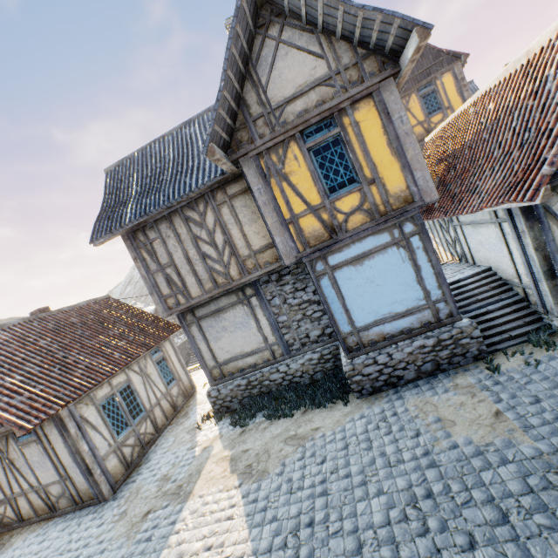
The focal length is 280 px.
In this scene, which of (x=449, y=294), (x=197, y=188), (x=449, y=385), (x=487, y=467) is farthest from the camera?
(x=197, y=188)

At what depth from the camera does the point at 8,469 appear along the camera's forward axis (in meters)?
8.25

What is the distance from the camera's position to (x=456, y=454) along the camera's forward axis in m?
4.78

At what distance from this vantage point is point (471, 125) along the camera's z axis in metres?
8.72

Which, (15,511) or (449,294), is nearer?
(449,294)

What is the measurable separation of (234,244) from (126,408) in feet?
22.3

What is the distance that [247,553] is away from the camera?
4715mm

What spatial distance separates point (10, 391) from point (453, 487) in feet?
34.3

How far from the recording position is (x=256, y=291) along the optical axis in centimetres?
917

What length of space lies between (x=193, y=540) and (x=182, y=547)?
0.23 metres

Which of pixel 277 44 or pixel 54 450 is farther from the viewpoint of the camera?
pixel 54 450

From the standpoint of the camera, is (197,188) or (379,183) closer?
(379,183)

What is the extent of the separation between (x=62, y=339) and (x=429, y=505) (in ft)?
39.0

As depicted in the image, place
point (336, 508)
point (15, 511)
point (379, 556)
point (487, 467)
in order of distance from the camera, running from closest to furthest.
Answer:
1. point (379, 556)
2. point (487, 467)
3. point (336, 508)
4. point (15, 511)

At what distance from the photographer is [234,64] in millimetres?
6113

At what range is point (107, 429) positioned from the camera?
8648 mm

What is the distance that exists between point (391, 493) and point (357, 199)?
6.00 metres

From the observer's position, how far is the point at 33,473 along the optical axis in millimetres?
8086

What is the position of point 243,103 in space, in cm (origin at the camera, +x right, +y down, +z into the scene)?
(-87, -433, 688)

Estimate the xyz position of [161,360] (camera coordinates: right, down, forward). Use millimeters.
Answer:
(-5073, 3527, 12070)

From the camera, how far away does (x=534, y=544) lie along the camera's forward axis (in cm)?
331

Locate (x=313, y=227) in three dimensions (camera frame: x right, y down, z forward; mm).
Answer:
(889, -1339, 7199)

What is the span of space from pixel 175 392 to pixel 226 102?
11114 millimetres
